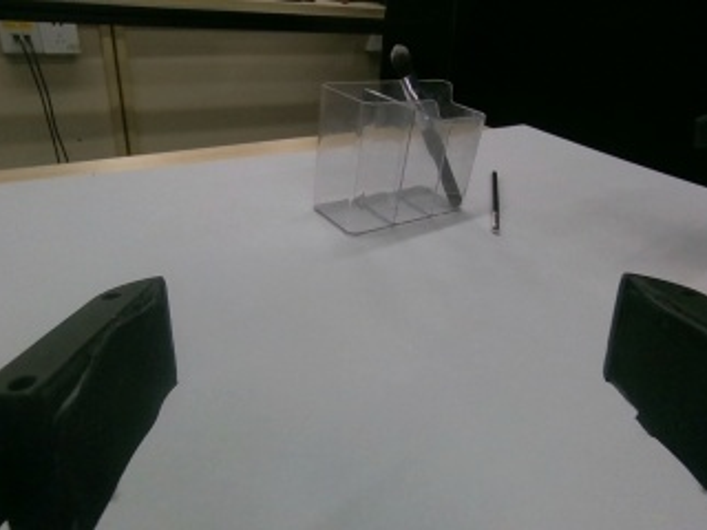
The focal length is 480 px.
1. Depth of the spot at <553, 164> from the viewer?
approximately 22.7 in
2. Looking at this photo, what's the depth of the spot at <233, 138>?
approximately 64.4 in
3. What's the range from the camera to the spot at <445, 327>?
approximately 11.1 in
